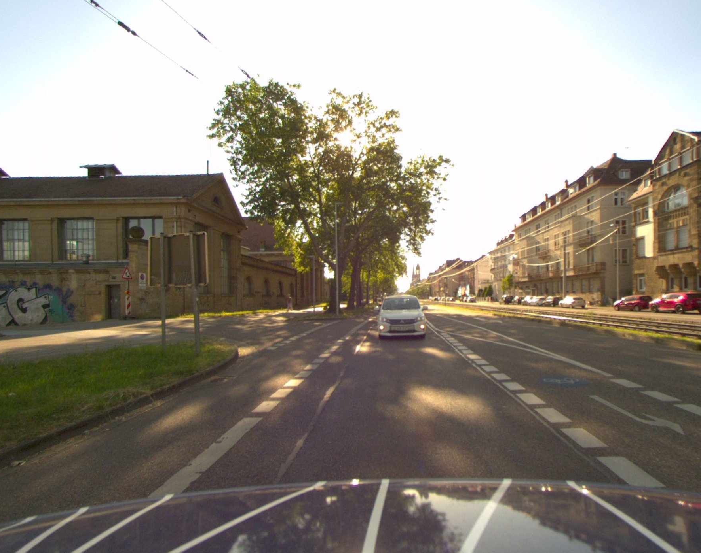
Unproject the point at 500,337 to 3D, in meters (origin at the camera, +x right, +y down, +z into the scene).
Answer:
(5.30, 2.15, 11.98)

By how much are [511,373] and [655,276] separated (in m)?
38.3

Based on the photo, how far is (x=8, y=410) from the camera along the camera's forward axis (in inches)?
204

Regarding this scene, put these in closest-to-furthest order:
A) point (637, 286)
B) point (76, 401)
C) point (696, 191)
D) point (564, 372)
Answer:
point (76, 401), point (564, 372), point (696, 191), point (637, 286)

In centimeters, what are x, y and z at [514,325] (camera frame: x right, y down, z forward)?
(765, 229, 1580)

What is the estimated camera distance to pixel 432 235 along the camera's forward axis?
4003cm

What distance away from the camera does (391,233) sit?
1541 inches

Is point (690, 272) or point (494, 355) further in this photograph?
point (690, 272)

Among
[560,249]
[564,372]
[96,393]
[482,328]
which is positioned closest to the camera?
[96,393]

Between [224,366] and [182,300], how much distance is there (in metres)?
18.9

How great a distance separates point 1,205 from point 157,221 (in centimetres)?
889

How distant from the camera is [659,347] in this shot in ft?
28.0

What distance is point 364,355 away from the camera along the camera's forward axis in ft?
32.0

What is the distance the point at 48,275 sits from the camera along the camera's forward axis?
872 inches

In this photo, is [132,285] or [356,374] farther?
[132,285]

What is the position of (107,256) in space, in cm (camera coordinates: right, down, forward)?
(-1620, -125, 2639)

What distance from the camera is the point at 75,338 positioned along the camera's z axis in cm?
1284

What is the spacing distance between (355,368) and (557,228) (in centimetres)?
5853

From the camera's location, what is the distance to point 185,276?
8741mm

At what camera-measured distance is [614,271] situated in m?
42.4

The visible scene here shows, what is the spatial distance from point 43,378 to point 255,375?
3.61 meters

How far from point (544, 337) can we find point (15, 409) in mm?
12914

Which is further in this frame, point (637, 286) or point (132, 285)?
point (637, 286)
